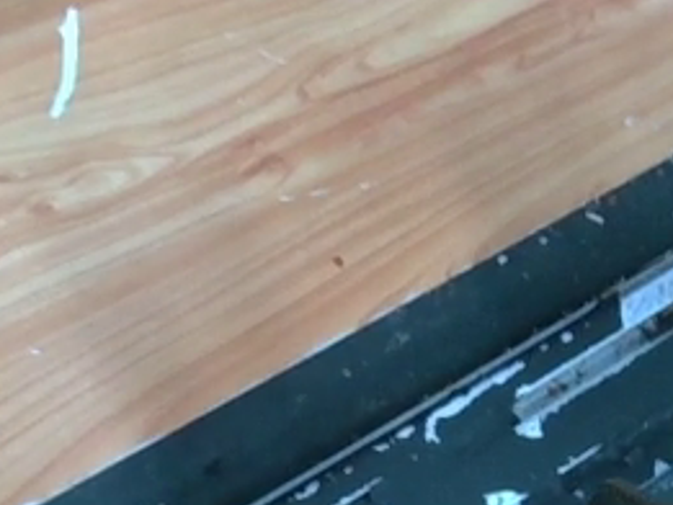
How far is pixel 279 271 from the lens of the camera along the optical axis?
34.4cm

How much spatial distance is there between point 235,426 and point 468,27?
0.521 ft

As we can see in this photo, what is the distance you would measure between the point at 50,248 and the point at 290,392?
85 millimetres

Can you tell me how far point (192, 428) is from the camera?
0.327m

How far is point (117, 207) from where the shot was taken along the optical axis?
326 millimetres

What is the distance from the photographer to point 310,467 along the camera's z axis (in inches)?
13.41

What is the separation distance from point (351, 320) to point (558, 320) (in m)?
0.084

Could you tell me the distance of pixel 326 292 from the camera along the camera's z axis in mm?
349

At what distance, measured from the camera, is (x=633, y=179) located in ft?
1.348

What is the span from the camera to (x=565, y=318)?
0.396 m

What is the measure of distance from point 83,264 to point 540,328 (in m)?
0.161

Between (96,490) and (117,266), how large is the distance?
6.6cm

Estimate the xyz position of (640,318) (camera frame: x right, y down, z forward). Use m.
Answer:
(0.106, 0.024, 0.400)

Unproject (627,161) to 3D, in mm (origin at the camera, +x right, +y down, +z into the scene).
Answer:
(103, -32, 410)

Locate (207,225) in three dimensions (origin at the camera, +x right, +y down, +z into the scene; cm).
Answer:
(-3.9, -0.8, 33.7)

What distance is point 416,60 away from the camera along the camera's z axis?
379 millimetres

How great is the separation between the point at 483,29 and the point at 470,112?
0.100 feet

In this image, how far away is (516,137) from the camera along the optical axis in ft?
1.283
